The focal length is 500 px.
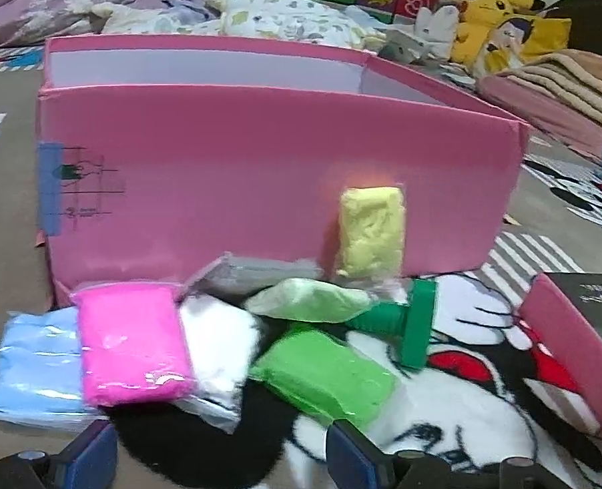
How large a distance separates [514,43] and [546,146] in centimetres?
81.6

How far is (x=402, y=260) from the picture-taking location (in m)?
0.27

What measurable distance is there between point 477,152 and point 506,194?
50 millimetres

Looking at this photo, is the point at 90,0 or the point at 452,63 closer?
the point at 90,0

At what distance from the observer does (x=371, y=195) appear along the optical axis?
24.7 centimetres

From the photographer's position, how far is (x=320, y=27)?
2.921ft

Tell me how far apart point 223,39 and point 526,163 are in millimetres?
503

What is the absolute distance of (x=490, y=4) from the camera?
5.517ft

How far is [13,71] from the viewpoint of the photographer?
27.53 inches

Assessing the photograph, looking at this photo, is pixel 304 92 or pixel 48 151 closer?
pixel 48 151

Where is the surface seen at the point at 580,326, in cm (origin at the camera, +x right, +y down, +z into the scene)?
(16.4, 4.1, 25.4)

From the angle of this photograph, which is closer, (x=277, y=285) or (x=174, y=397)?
(x=174, y=397)

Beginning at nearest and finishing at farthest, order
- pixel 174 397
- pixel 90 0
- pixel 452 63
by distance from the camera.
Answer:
pixel 174 397
pixel 90 0
pixel 452 63

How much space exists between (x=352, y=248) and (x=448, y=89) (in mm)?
179

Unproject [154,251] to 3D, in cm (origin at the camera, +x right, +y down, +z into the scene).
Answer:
(-6.6, 0.2, 21.9)

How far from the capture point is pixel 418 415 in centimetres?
20.5

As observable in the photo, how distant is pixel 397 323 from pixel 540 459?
0.10m

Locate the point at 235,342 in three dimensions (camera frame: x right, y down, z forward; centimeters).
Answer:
(-2.7, 4.1, 20.4)

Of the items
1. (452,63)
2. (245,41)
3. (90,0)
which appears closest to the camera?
(245,41)

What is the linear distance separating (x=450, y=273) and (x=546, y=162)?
538mm

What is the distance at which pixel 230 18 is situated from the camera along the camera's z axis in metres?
0.92

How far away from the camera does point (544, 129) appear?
3.353 ft

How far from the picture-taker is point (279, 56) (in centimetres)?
40.7
